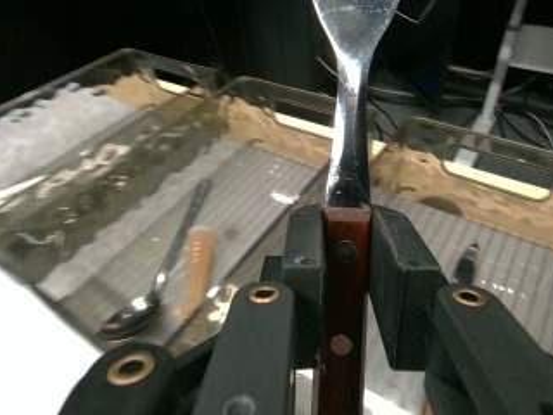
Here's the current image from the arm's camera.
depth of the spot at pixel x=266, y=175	0.38 metres
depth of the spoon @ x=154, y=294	0.30 metres
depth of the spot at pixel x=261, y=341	0.06 metres
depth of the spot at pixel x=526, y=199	0.28 metres
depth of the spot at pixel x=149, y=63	0.47 metres
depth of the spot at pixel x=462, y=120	1.49 metres
